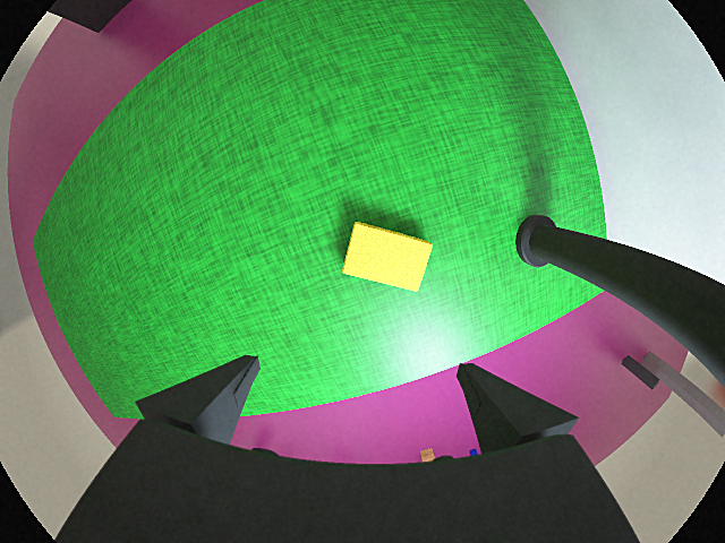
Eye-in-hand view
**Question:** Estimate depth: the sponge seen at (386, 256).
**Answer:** 0.349m

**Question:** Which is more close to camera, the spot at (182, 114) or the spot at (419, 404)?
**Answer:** the spot at (182, 114)

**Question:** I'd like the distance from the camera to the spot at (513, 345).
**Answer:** 1.187m

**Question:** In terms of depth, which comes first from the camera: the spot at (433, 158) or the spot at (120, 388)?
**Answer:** the spot at (433, 158)

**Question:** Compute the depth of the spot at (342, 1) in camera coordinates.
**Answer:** 0.259m

